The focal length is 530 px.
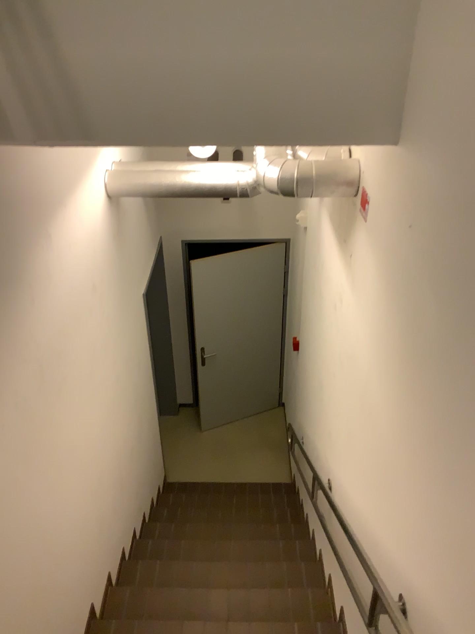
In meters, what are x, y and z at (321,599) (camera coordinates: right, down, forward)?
(0.44, 1.49, 2.71)

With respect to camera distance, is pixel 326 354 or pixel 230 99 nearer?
pixel 230 99

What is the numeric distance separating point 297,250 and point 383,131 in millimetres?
3092

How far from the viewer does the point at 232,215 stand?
4.70 meters

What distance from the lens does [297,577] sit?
2938 millimetres

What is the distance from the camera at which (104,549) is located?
8.87ft

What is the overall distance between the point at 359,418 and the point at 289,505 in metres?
2.32

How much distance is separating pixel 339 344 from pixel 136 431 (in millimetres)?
1665

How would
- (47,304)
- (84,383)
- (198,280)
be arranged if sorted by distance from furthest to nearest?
1. (198,280)
2. (84,383)
3. (47,304)

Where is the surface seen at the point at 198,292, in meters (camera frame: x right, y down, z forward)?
(-0.34, -0.16, 4.67)

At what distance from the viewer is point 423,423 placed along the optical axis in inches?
52.6

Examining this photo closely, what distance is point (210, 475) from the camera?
4.82 m

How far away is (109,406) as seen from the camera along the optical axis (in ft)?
9.45

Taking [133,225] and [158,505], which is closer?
[133,225]

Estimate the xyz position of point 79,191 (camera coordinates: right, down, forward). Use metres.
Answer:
(-0.70, -0.53, 2.35)

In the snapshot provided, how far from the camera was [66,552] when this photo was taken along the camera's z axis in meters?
2.12

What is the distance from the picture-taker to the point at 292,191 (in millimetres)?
2211

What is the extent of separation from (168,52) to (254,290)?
359 centimetres

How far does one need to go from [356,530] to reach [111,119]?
1787mm

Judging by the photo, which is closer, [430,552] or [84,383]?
[430,552]

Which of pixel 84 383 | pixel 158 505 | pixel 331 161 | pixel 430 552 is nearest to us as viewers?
pixel 430 552

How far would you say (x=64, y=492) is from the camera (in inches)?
83.2

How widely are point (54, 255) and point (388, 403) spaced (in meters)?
1.34
